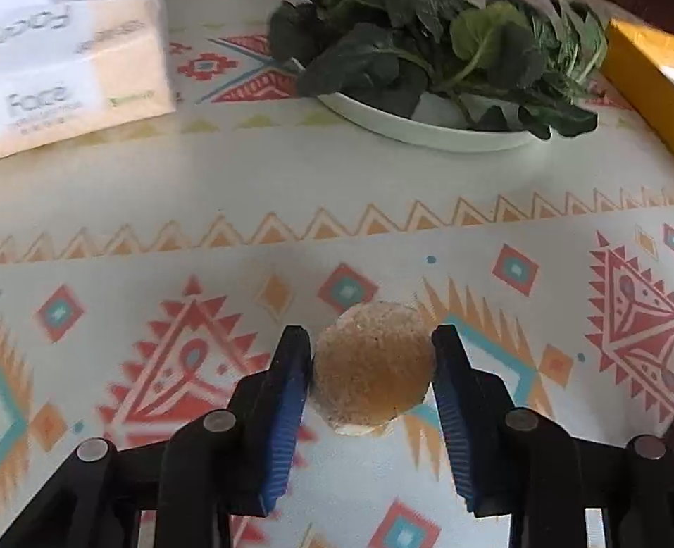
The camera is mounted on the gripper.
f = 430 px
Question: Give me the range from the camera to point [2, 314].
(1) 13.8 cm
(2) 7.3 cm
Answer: 1

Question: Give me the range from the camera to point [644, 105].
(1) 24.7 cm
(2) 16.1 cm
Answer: 1

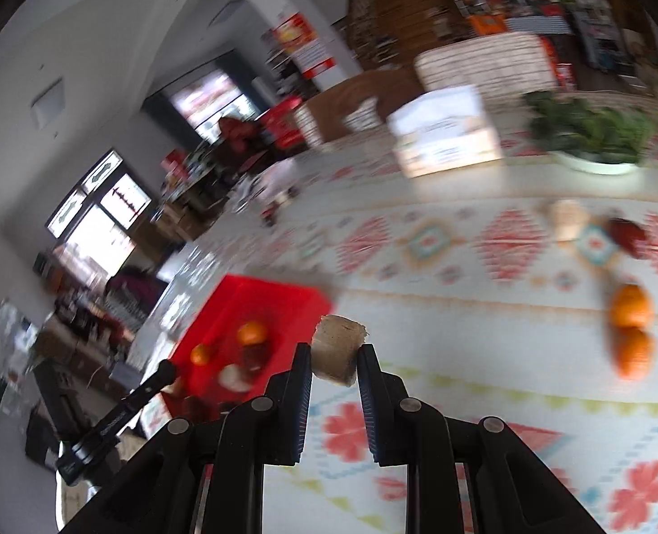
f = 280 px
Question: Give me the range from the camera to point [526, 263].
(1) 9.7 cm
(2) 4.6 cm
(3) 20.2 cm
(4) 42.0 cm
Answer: 3

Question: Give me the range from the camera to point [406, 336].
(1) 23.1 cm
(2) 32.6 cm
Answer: 1

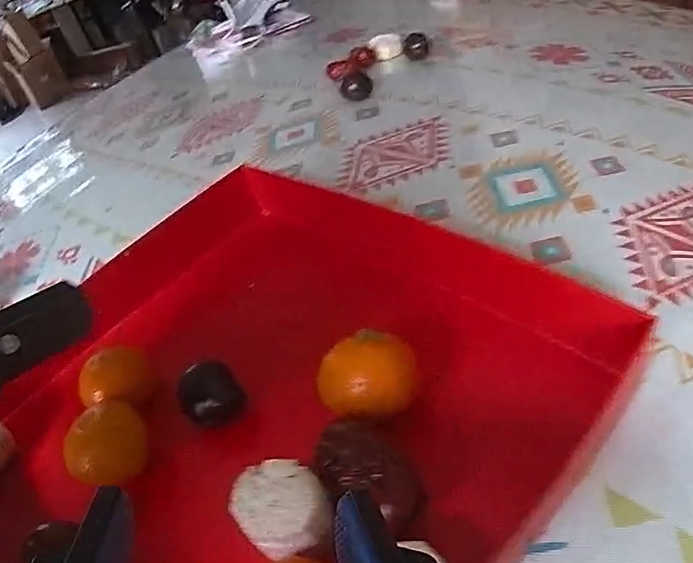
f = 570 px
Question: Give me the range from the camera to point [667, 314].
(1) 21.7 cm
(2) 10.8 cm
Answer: 1

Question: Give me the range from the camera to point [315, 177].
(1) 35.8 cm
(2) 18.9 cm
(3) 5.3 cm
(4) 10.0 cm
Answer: 1

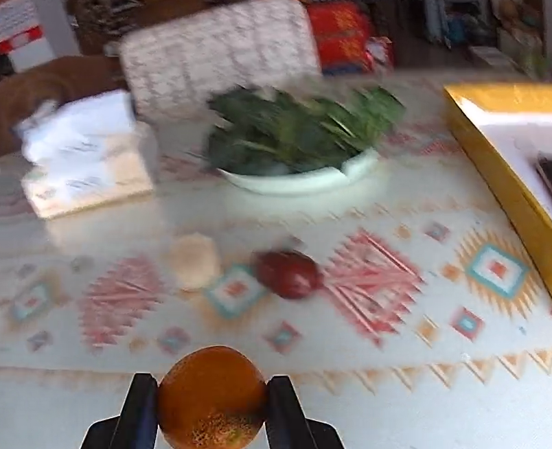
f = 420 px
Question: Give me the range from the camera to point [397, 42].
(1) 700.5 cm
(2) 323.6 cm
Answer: 2

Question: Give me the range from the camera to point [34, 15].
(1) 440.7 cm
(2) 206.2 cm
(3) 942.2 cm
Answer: 2

